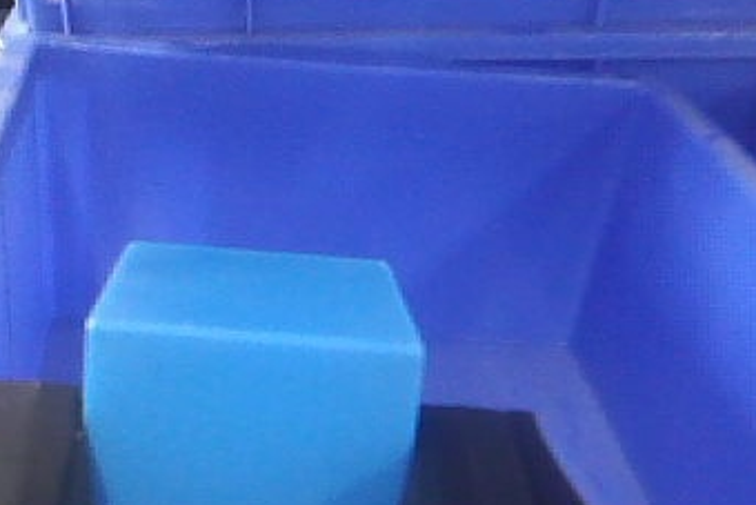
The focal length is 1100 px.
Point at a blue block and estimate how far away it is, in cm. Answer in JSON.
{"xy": [254, 377], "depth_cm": 11.1}
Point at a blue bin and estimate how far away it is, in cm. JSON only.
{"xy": [605, 270], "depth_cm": 61.1}
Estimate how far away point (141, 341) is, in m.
0.11
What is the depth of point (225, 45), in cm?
59.6
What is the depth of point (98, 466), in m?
0.11
